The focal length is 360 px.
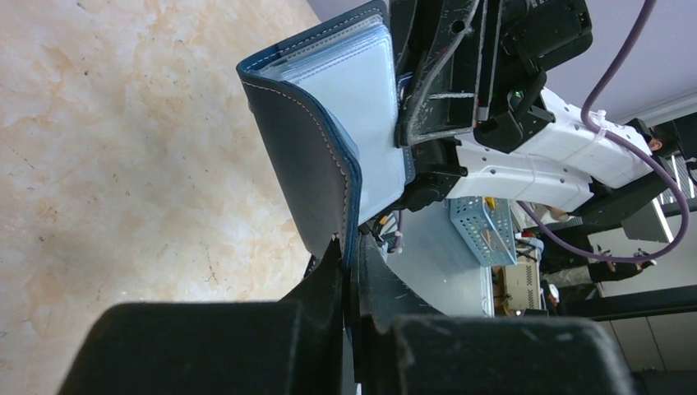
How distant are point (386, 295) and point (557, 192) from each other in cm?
45.8

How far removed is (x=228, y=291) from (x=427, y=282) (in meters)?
0.405

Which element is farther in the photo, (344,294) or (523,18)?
(523,18)

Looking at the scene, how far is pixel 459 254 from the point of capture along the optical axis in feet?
2.629

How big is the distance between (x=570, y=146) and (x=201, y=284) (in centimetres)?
39.7

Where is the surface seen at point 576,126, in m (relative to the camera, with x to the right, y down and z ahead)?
(0.237, -0.076, 0.375)

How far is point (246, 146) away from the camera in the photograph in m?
0.376

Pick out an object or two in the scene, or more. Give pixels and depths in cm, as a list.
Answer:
- navy cover (308, 176): 14.7 cm

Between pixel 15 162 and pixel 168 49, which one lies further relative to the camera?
pixel 168 49

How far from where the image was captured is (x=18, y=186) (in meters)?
0.211

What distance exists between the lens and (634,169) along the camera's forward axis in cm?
41.7

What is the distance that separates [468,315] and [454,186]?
0.425m

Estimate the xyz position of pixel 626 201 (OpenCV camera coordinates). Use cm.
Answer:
(34.4, 0.5, 44.4)

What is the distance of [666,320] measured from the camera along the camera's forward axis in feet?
10.824

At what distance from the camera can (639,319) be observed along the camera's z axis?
3.391 meters

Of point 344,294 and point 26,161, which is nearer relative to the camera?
point 344,294

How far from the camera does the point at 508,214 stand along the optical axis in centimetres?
95.8

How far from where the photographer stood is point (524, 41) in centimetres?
27.9
